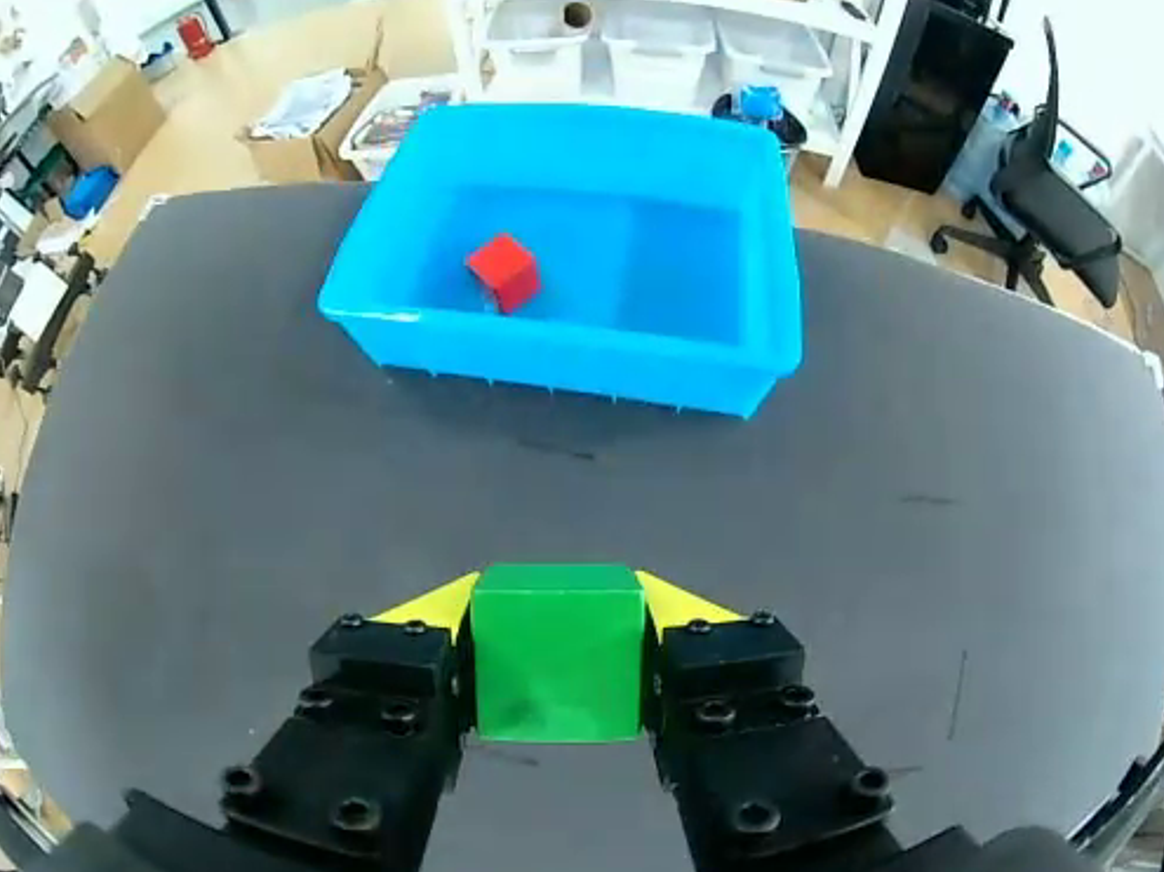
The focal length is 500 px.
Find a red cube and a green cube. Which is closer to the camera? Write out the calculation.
Red cube: at (502, 273), depth: about 26.0 cm
Green cube: at (556, 654), depth: about 8.6 cm
Compare the depths: 8.6 < 26.0
Answer: green cube
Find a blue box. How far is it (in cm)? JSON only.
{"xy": [730, 356], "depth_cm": 19.2}
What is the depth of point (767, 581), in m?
0.218
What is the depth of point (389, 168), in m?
0.254
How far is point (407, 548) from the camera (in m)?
0.235
